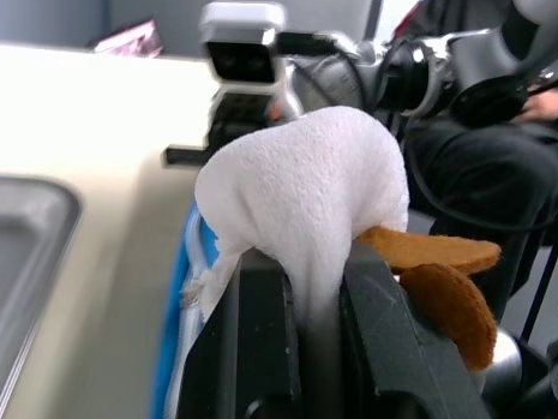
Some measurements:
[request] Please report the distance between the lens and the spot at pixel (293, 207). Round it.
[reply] 8 cm
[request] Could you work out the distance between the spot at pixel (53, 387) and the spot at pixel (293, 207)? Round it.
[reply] 20 cm
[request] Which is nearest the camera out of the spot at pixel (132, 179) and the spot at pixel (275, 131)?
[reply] the spot at pixel (275, 131)
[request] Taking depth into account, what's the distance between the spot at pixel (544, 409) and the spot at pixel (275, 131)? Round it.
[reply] 35 cm
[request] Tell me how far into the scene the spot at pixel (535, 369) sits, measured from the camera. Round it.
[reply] 40 cm
